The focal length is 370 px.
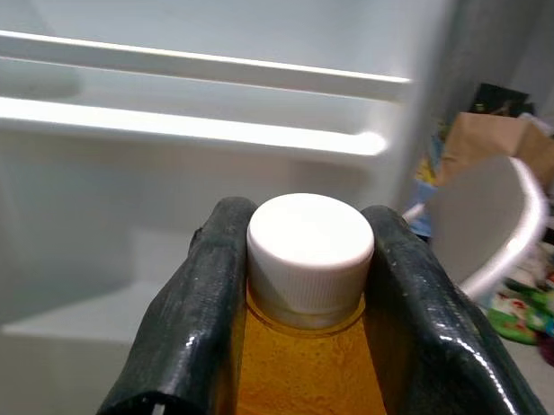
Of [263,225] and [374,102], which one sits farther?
[374,102]

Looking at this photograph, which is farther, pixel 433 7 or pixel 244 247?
pixel 433 7

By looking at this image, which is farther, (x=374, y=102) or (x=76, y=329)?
(x=76, y=329)

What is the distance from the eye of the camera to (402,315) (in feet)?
0.209

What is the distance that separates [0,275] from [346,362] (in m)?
0.354

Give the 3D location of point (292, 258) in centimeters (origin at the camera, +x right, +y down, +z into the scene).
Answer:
(0.3, 1.0, 7.1)

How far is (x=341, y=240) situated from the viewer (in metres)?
0.076

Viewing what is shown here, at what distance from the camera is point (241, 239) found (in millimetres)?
76

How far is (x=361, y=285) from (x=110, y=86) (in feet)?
0.706

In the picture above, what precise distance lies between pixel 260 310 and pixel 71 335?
332 mm

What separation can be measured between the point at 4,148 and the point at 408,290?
335mm

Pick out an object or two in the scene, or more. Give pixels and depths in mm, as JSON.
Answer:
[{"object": "orange bottle", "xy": [304, 370], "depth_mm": 83}]

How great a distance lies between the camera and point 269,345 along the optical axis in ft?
0.267

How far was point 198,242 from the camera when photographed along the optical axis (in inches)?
2.89

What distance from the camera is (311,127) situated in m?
0.238

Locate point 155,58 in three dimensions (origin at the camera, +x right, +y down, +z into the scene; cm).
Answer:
(-7.2, -8.8, 21.2)

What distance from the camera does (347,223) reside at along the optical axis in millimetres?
82

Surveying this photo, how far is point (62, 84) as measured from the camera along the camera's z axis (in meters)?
0.227
